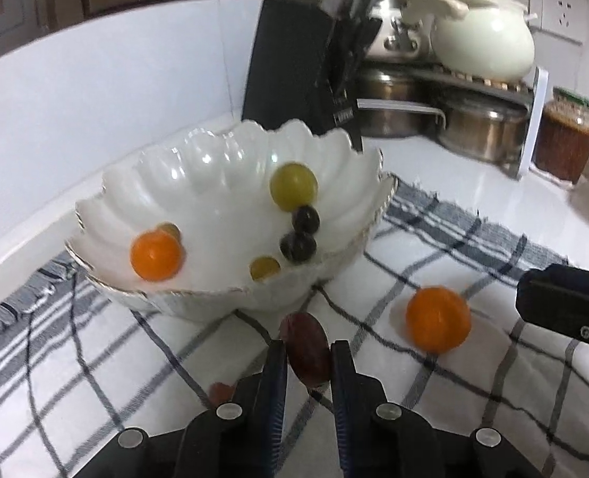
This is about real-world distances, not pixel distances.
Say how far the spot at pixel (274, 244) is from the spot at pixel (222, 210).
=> 0.084 m
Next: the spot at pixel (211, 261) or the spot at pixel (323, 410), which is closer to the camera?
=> the spot at pixel (323, 410)
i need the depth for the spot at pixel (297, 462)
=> 0.146 m
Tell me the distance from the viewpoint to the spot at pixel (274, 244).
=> 0.288 m
